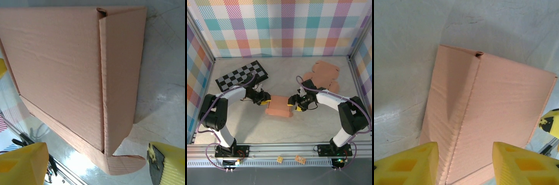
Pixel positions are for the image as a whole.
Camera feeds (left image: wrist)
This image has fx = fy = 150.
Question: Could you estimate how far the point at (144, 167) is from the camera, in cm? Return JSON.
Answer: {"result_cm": 15.9}

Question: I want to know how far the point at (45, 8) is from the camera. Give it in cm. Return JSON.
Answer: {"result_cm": 9.4}

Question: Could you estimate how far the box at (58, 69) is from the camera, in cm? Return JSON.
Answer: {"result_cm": 11.2}

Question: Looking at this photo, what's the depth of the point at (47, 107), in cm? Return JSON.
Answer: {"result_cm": 15.9}

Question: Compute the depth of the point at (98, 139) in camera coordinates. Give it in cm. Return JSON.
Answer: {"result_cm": 11.6}

